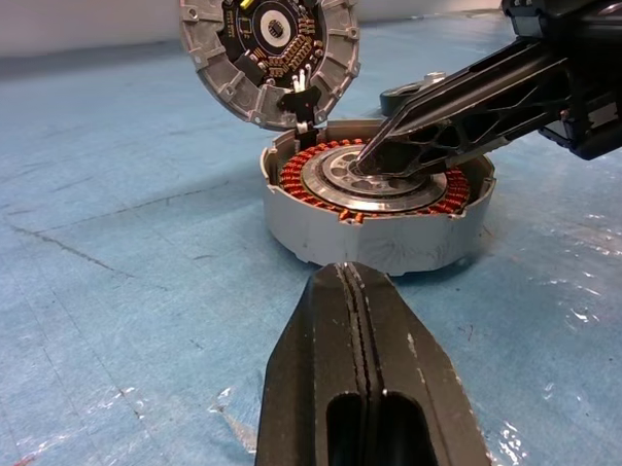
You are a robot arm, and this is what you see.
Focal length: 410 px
Prompt: distance from camera to the spot at [187, 431]? Give it in millimeters. Just the number.
Response: 103

Prompt: Please report the distance between the lens and the spot at [437, 208]. Give it in millimeters. Just the number.
Response: 146

Prompt: What's the depth of the spot at [185, 212] in this frame? Give it in millimeters. Just the number.
Response: 195

Prompt: How far are the spot at [187, 431] and the spot at [207, 57] from each other? Give it in millimeters. Just the number.
Response: 137

Prompt: I need the actual distance from the spot at [335, 212] to the spot at [437, 208], not the on-screen one. Give it in millimeters. Just the number.
Response: 38

Prompt: Find the distance between the spot at [185, 212] and the spot at [189, 39]. Give it in millimeters. Just the number.
Response: 76

